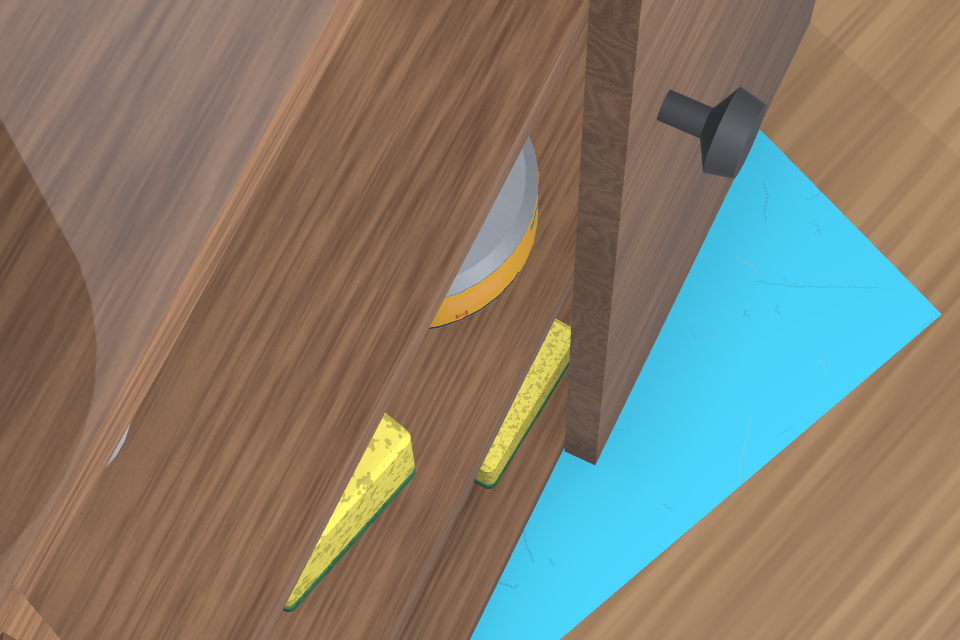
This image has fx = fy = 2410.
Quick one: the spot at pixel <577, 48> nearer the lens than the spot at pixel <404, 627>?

Yes

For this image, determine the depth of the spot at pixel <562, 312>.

Maybe 99.6 centimetres.

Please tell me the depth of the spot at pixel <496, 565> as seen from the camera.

It's about 96.1 centimetres away.

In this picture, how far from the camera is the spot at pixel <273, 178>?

The spot at pixel <273, 178> sits about 60.0 centimetres away.

